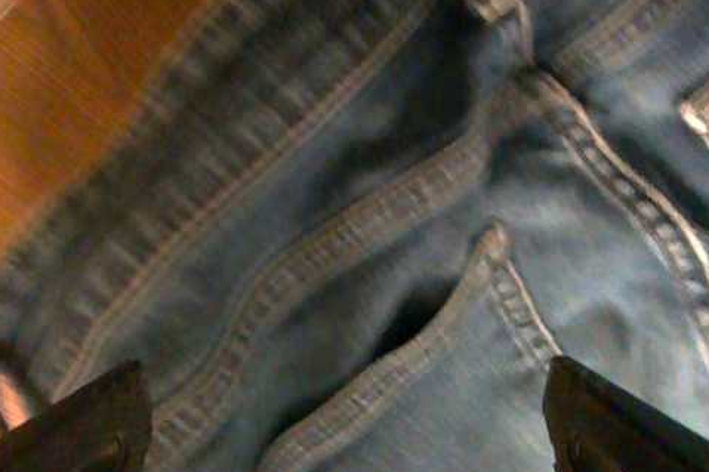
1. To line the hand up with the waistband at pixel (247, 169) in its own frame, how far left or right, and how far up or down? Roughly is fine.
left by 1 in; up by 1 in
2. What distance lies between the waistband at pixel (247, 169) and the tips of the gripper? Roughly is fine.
about 2 in
